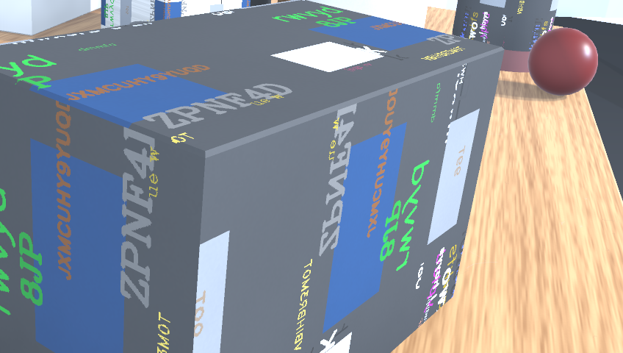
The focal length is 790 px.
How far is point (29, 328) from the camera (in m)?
0.169
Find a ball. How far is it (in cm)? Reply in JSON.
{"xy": [563, 61], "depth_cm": 48.5}
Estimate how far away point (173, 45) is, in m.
0.186
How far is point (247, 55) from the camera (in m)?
0.185
